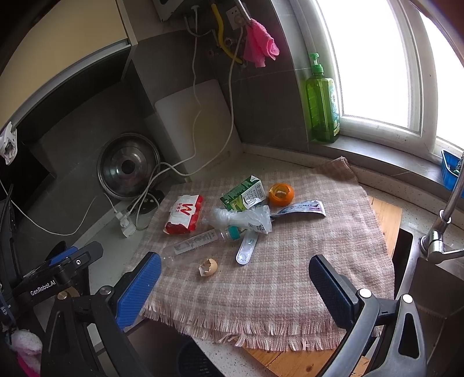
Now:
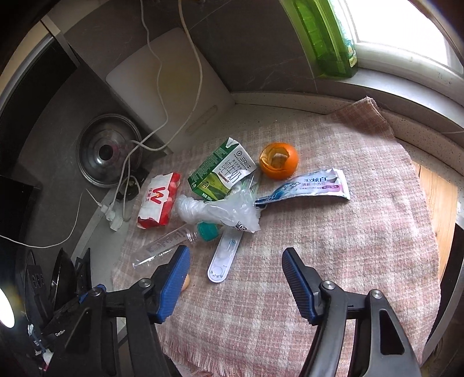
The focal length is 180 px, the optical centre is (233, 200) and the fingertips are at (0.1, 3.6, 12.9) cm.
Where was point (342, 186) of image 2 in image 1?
[321, 209]
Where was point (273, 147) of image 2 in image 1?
[278, 186]
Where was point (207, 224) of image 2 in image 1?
[236, 227]
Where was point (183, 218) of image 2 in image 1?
[220, 221]
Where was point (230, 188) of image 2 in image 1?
[248, 208]
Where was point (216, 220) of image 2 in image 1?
[244, 224]
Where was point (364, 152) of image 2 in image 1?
[335, 191]
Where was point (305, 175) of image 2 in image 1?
[298, 203]
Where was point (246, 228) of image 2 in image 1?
[265, 228]
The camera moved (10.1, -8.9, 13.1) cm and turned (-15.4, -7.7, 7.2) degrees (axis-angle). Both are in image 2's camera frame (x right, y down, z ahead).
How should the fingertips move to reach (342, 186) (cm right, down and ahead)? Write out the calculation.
Same point in image 1: (321, 209)
Lens distortion: large, but it mostly cancels out here
Without the rotation = (321, 209) rotated by (15.4, 7.7, -7.2) degrees = (354, 144)
Parallax in y = 144 - 186 = -42 px
Pixels from centre = 144 - 200 = -56 px
Depth = (focal length * move down - pixels from centre * move ahead) / parallax = (180 * (-8.9) - (-56) * 13.1) / (-42) = (-1602 - (-733.6)) / (-42) = -868.4 / (-42) = 20.7 cm
Right of the camera ≈ 14.5 cm
Down from the camera ≈ -1.8 cm
Offset = (right, down, depth) - fingertips = (14.5, -1.8, 20.7) - (0.1, 3.6, 12.9) = (14.4, -5.4, 7.8) cm
Between the fingers? no
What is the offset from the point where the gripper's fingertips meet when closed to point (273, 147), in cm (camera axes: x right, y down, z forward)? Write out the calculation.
Same point in image 1: (278, 186)
Lens distortion: small
Without the rotation = (278, 186) rotated by (15.4, 7.7, -7.2) degrees = (303, 125)
Parallax in x = 303 - 273 = 30 px
Pixels from centre = 303 - 233 = 70 px
Depth = (focal length * move right - pixels from centre * move ahead) / parallax = (180 * 10.1 - 70 * 13.1) / 30 = (1818 - 917) / 30 = 901 / 30 = 30.0 cm
Right of the camera ≈ 7.0 cm
Down from the camera ≈ -9.3 cm
Offset = (right, down, depth) - fingertips = (7.0, -9.3, 30.0) - (0.1, 3.6, 12.9) = (6.9, -12.9, 17.1) cm
Between the fingers? no
